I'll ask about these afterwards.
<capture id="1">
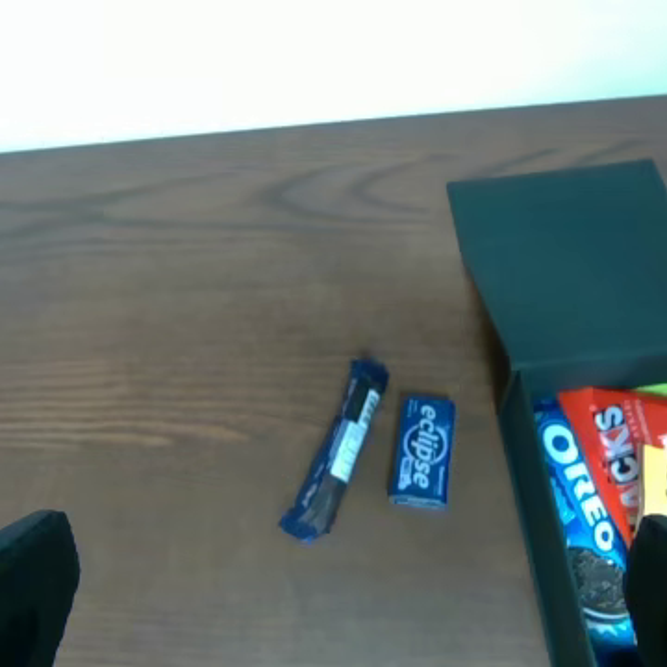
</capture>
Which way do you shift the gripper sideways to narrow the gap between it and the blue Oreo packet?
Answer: right
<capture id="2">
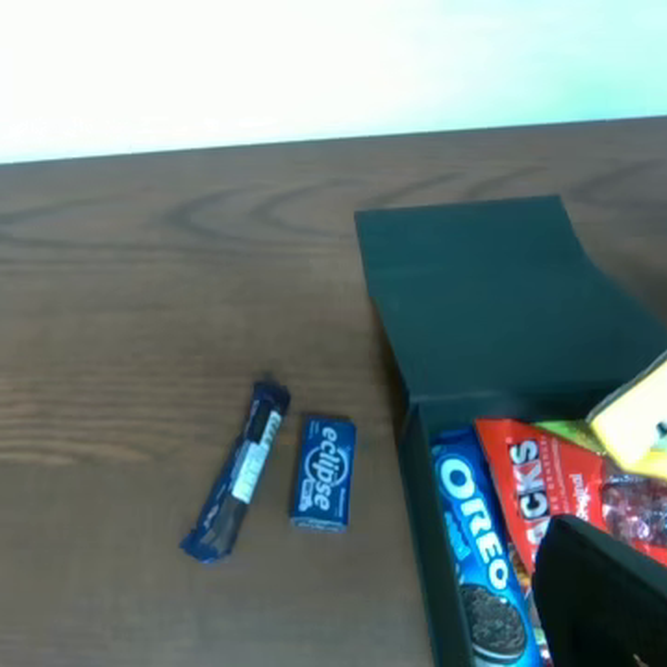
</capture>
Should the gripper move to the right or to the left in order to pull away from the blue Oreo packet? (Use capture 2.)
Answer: left
